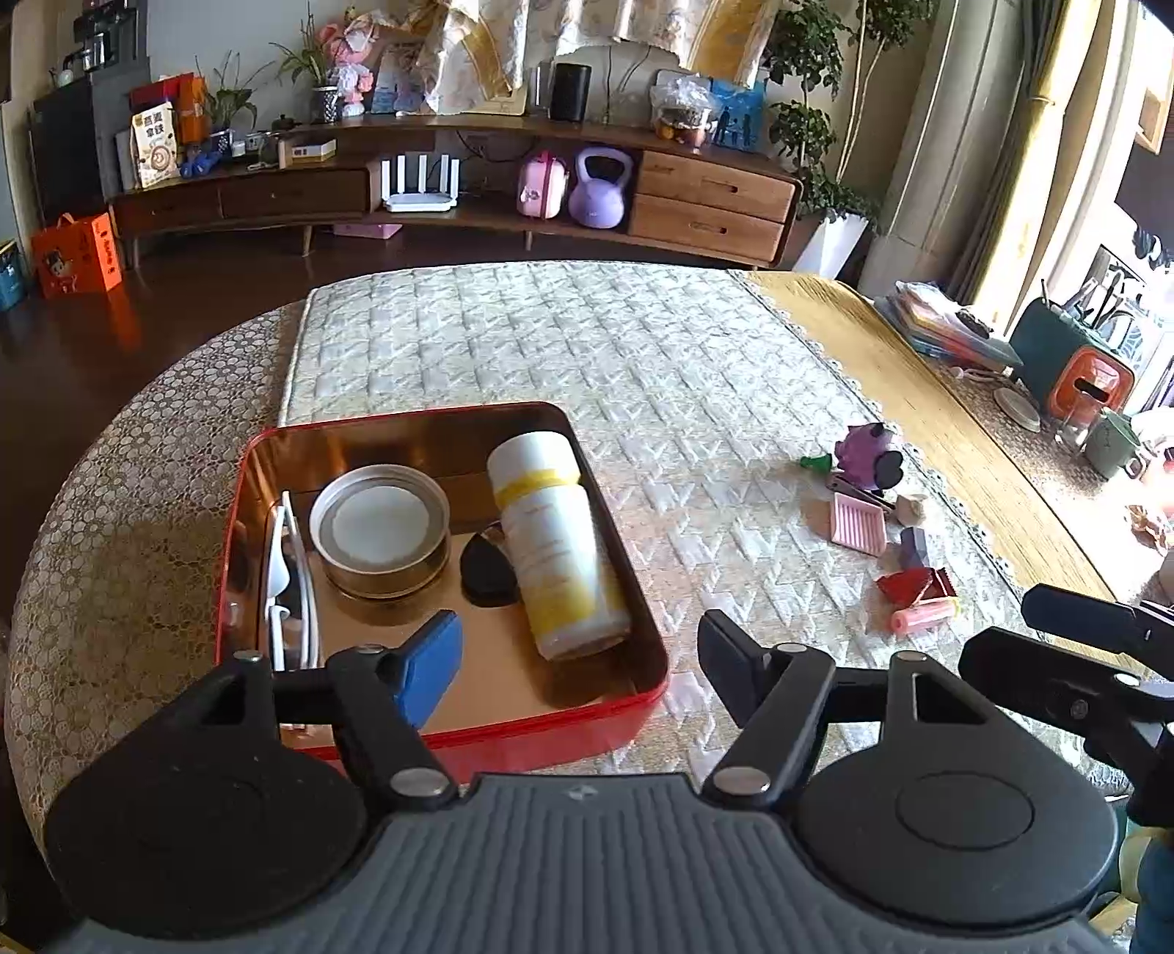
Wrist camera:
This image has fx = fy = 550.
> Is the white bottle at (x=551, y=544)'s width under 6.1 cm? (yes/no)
yes
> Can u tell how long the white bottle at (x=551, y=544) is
10.8 cm.
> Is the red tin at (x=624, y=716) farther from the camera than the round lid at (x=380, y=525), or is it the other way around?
The round lid lies farther out.
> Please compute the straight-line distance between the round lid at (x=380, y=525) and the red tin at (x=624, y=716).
Estimated: 15.7 cm.
